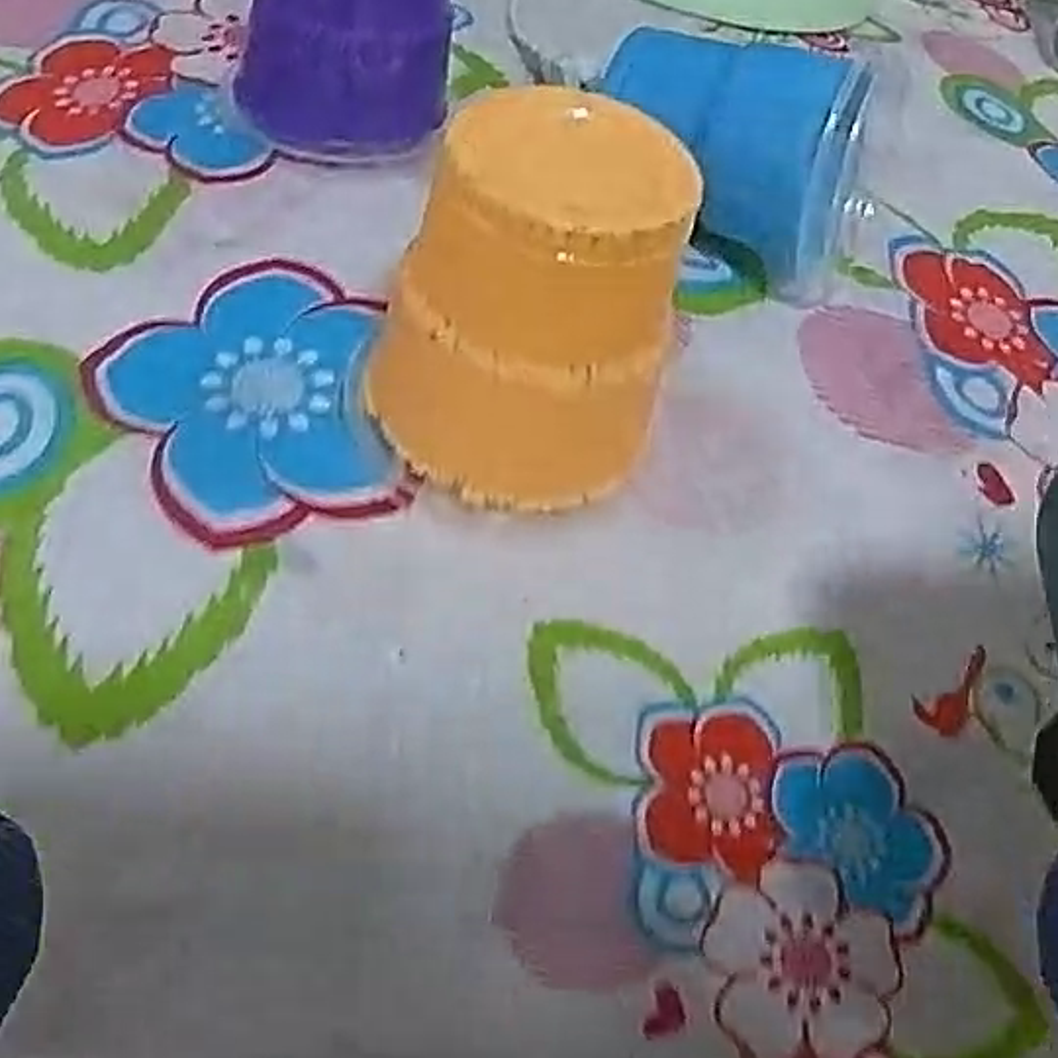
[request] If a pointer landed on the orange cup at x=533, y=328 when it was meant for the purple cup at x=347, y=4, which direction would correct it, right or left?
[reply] left
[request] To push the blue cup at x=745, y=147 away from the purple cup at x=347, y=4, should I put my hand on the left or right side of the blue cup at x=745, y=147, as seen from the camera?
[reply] left
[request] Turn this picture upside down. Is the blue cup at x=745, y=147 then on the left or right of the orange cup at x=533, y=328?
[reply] left
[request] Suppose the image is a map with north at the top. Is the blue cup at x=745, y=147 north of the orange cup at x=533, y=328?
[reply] yes
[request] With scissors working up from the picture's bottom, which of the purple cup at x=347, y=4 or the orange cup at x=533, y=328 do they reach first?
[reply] the orange cup
